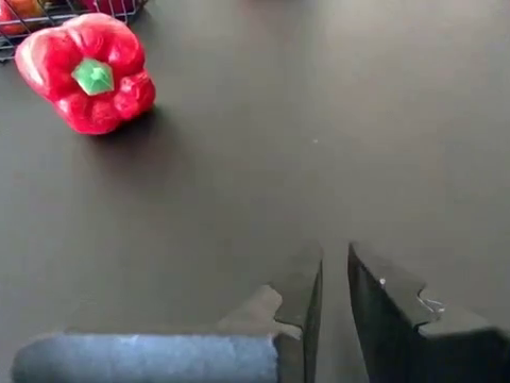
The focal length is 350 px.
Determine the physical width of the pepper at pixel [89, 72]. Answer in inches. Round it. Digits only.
2
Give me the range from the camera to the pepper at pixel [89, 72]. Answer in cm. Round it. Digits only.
18
